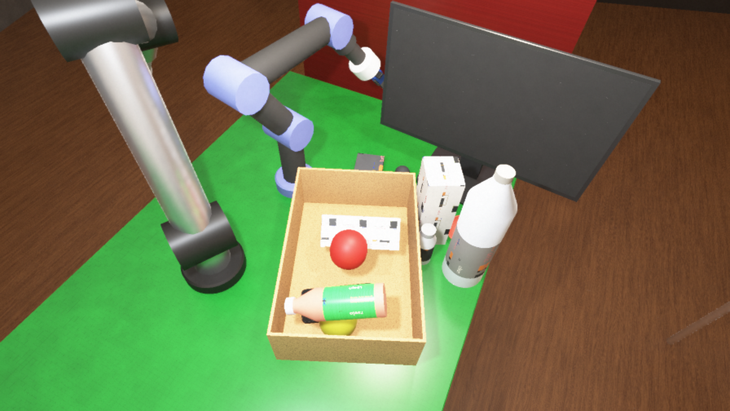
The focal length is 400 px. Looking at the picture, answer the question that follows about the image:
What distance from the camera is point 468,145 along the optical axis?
3.176ft

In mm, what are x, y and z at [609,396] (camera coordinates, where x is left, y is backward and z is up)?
(-935, -1547, -732)

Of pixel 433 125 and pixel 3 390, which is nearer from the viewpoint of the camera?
pixel 3 390

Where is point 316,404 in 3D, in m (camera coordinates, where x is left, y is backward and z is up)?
(0.085, -0.705, -0.346)

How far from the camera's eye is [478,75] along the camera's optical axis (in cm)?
83.3

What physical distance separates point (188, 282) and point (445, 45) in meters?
0.71

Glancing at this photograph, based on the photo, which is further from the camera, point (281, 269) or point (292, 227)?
point (292, 227)

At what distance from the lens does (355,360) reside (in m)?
0.74

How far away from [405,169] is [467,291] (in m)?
0.34

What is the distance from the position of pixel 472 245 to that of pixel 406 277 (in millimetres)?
183

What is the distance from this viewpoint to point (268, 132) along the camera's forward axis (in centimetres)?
87.0

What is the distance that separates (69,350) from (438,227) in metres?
0.75

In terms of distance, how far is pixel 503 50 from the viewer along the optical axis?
0.77 m

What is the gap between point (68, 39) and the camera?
0.50 metres

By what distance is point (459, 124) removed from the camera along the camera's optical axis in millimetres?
941

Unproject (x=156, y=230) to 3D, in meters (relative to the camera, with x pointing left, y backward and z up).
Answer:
(0.474, -0.920, -0.057)

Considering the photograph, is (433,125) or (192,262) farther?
(433,125)

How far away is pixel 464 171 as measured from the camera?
3.427 feet

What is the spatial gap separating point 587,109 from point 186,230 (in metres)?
0.78

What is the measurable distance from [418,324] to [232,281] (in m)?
0.39

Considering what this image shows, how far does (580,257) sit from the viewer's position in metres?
1.94
